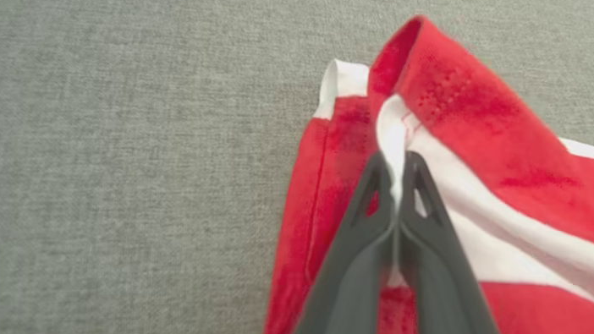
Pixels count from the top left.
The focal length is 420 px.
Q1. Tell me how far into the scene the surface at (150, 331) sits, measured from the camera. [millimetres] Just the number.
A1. 108

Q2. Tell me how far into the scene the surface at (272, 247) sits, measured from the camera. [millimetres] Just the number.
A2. 119

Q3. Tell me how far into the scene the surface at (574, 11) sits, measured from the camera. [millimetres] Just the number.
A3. 194

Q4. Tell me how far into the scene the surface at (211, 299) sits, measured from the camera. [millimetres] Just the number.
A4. 112

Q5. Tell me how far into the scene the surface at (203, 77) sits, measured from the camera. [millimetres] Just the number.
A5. 143

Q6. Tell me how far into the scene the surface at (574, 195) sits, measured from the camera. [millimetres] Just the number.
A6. 125

